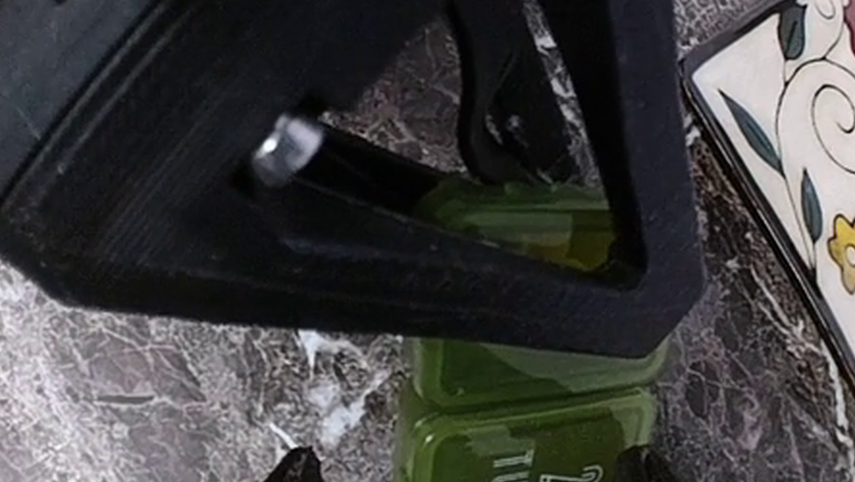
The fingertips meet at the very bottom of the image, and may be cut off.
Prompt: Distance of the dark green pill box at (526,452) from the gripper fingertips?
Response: approx 0.5 inches

